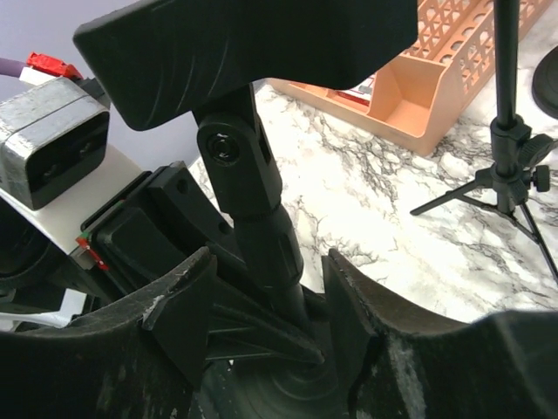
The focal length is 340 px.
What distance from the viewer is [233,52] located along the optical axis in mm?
84

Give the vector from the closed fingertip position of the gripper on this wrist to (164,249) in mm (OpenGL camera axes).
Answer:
(-50, 2, -14)

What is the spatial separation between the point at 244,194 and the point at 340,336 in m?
0.056

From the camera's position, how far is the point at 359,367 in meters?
0.080

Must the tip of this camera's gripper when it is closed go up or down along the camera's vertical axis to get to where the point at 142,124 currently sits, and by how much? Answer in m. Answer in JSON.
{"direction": "up", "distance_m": 0.041}

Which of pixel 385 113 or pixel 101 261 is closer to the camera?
pixel 101 261

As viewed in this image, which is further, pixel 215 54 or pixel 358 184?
pixel 358 184

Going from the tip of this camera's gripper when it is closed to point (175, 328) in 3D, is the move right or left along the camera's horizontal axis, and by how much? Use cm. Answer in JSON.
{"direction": "left", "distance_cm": 2.3}

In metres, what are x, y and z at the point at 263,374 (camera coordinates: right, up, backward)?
(-0.011, -0.100, -0.209)

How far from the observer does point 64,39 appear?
48.3cm

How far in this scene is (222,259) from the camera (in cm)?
17.9

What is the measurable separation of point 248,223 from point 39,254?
152mm

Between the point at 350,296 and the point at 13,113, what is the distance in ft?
0.430

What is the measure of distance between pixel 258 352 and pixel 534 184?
10.05 inches

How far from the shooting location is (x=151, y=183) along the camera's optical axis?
0.566 feet

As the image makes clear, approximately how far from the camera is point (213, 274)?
0.141 m

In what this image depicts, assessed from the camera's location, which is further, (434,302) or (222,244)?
(434,302)

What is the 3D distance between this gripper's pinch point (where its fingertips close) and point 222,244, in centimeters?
4.2

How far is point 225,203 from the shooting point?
0.396ft

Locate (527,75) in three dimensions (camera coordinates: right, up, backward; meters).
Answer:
(0.284, 0.158, -0.391)

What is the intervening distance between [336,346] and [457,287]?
27.9 cm

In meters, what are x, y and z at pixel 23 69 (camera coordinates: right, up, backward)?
(-0.109, 0.060, -0.142)

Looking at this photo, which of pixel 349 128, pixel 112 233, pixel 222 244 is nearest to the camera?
pixel 112 233

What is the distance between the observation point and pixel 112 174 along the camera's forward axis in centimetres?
16.6

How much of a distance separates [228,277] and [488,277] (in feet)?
0.909

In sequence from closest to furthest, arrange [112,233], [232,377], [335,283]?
[335,283]
[112,233]
[232,377]

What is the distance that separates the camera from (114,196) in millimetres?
165
